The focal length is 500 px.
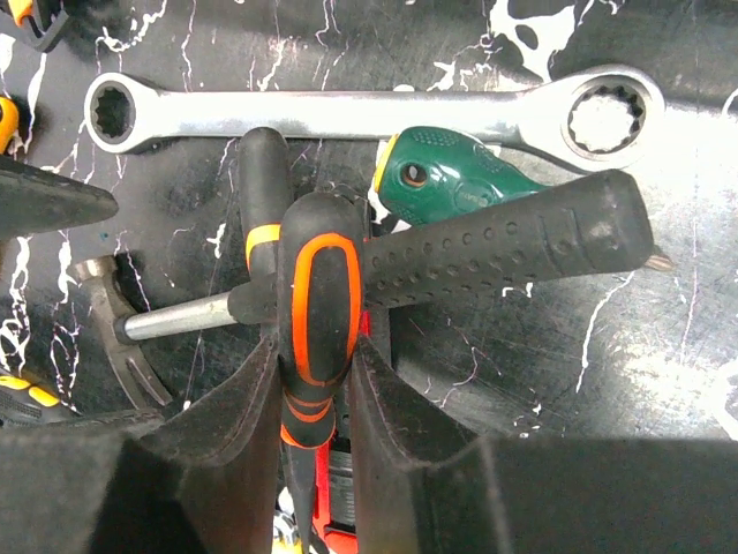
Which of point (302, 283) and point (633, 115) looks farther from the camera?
point (633, 115)

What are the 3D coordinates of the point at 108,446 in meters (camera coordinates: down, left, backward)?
(0.012, 0.018, -0.033)

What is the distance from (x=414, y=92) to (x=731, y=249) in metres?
0.115

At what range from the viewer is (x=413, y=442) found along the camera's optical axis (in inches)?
2.88

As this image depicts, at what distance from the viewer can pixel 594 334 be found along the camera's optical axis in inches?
7.24

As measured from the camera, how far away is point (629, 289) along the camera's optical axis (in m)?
0.178

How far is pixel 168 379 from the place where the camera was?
250mm

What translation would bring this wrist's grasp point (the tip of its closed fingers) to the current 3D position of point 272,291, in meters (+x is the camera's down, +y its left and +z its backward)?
(-0.016, 0.018, -0.024)

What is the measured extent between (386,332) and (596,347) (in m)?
0.075

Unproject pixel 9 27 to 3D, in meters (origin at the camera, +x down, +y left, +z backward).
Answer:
(-0.129, 0.186, -0.241)

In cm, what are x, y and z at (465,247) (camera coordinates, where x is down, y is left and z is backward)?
(-0.8, -2.4, -13.1)

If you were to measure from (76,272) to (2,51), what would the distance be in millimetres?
123

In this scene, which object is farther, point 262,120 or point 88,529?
point 262,120

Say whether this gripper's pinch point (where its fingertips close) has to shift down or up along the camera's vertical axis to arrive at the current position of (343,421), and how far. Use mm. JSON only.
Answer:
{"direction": "down", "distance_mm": 41}

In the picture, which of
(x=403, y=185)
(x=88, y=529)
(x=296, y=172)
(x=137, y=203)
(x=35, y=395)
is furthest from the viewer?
(x=35, y=395)

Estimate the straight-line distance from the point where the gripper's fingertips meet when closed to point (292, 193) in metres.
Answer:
0.065

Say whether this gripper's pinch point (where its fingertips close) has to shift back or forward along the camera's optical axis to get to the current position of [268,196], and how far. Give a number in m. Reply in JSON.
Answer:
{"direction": "forward", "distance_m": 0.030}

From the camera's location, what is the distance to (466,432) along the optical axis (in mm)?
81

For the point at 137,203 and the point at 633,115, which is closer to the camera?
the point at 633,115

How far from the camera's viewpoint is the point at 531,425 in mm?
197

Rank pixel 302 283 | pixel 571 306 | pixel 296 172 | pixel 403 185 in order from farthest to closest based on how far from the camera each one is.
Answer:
pixel 296 172
pixel 571 306
pixel 403 185
pixel 302 283

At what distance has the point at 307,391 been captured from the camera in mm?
126

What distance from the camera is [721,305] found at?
0.171 meters

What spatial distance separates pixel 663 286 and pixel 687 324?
15 mm

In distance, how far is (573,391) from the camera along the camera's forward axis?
0.189 m

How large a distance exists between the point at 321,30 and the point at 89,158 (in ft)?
0.446

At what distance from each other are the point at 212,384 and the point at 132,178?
4.29 inches
